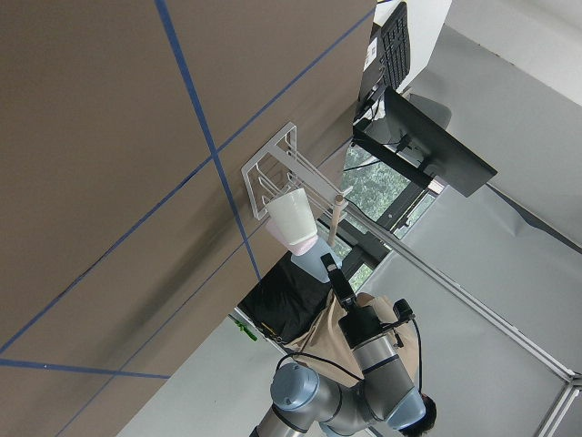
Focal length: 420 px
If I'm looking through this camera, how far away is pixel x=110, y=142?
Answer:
450 millimetres.
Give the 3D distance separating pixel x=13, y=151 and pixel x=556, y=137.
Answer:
2519 millimetres.
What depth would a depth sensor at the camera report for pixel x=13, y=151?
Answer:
365 millimetres.
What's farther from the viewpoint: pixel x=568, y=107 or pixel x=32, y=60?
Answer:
Pixel x=568, y=107.
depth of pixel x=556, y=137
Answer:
2233 millimetres.
